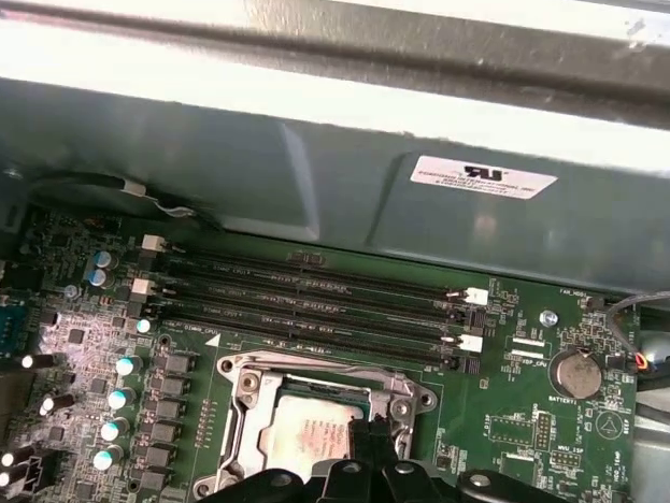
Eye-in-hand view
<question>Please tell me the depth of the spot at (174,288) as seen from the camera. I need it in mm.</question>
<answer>The depth of the spot at (174,288) is 202mm.</answer>
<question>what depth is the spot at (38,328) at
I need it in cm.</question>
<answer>The spot at (38,328) lies at roughly 20.3cm from the camera.</answer>
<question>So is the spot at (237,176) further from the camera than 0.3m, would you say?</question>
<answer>No.</answer>
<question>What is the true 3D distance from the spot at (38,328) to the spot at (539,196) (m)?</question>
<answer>The direct distance between the spot at (38,328) and the spot at (539,196) works out to 0.223m.</answer>
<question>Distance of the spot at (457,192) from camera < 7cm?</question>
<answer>No.</answer>
